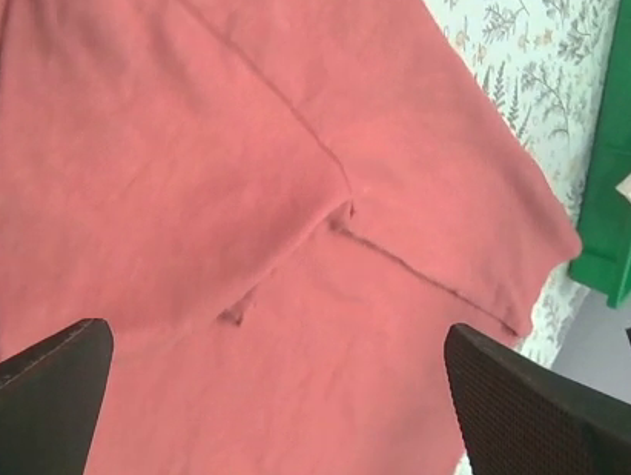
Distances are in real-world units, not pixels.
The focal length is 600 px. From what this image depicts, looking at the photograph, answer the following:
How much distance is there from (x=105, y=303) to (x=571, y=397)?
0.670 ft

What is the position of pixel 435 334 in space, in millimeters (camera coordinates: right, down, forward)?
(99, 81, 506)

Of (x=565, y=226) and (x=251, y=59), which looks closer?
(x=251, y=59)

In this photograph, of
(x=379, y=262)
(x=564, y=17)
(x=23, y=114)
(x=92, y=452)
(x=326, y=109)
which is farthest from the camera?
(x=564, y=17)

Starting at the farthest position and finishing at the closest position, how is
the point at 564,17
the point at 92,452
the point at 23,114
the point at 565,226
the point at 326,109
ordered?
the point at 565,226, the point at 564,17, the point at 326,109, the point at 92,452, the point at 23,114

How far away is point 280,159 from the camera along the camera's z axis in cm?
30.6

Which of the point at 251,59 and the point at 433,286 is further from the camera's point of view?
the point at 433,286

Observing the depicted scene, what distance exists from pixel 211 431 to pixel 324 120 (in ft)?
0.595

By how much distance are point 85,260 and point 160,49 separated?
0.089m

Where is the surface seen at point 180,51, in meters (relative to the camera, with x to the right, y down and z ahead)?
(-0.055, -0.075, 0.244)

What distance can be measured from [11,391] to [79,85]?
0.152 m

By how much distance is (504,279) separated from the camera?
57.8 centimetres

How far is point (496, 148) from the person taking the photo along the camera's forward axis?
1.559ft

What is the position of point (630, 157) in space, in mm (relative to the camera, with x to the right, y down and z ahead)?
(309, -78, 611)

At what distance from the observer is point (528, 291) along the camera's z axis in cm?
63.5

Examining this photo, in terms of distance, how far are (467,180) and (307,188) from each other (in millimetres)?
184

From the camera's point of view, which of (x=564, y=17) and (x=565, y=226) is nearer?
(x=564, y=17)

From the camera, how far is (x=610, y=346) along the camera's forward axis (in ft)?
2.668

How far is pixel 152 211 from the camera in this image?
10.15 inches

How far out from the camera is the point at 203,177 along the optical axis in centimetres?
27.3

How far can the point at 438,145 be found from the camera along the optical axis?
41.3 cm

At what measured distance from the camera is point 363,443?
0.473 metres

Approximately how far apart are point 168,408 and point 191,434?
0.028m
